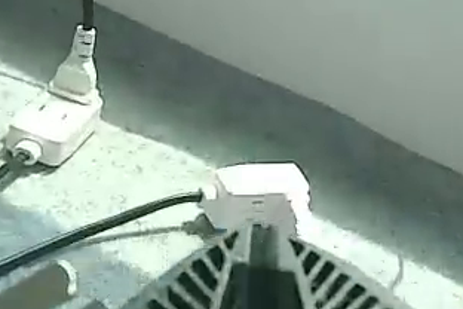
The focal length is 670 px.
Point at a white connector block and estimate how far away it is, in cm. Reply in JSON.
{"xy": [48, 131], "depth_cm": 32.2}
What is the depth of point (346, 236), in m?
0.364
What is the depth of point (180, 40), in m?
0.489
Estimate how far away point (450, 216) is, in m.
0.419
